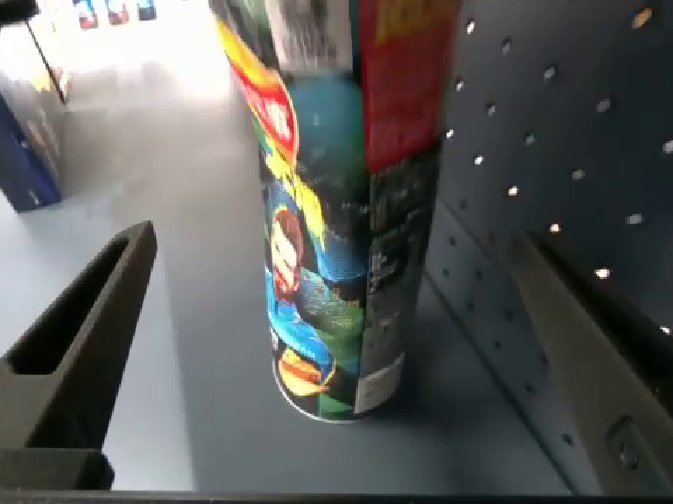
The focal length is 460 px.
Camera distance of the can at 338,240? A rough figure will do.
13 centimeters

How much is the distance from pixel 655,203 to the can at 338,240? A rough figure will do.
9 centimeters

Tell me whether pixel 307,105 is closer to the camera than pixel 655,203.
Yes

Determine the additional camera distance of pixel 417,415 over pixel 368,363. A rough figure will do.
5 centimeters

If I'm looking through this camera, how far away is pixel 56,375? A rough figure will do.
7 centimeters

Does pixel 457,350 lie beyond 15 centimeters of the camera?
Yes

